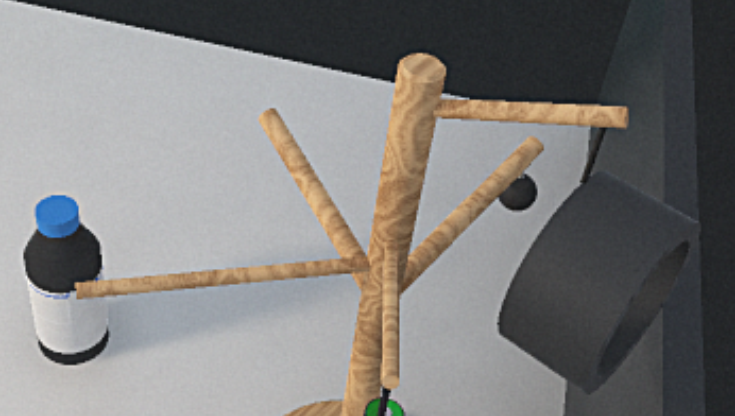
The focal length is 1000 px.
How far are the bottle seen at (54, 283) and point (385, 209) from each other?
0.304m.

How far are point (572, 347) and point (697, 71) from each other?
2.441m.

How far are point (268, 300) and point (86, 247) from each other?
0.184m.

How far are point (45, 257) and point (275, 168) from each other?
0.306m.

